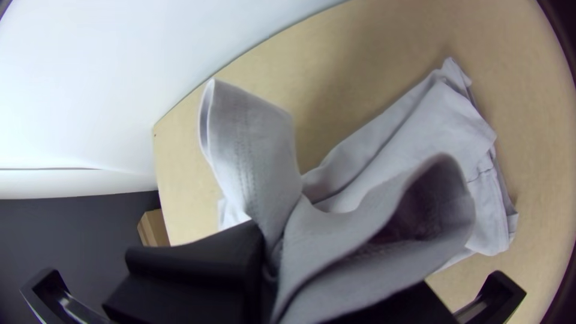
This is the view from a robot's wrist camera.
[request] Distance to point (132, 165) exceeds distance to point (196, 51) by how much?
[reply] Depth difference is 390 millimetres.
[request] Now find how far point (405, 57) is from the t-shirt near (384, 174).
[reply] About 138 millimetres apart.
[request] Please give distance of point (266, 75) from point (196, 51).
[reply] Close to 124 millimetres.
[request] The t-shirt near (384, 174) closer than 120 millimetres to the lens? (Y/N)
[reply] N
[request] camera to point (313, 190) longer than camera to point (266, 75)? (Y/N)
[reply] N
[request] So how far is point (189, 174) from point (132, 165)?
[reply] ~504 millimetres
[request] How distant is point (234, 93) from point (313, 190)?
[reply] About 135 millimetres apart.
